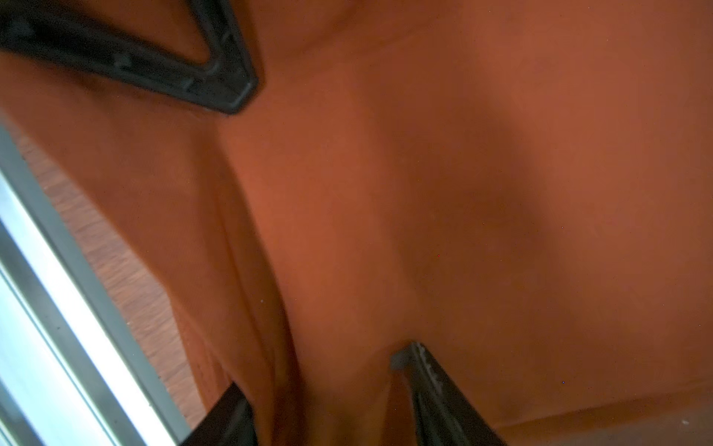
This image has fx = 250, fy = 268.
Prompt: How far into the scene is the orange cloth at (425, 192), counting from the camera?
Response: about 0.090 meters

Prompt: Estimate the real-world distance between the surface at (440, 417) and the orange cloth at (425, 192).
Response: about 0.064 meters

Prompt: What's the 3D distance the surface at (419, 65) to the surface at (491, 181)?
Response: about 0.045 meters

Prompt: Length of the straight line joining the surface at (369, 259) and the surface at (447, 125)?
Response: about 0.052 meters

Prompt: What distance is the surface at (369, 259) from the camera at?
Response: about 0.092 meters

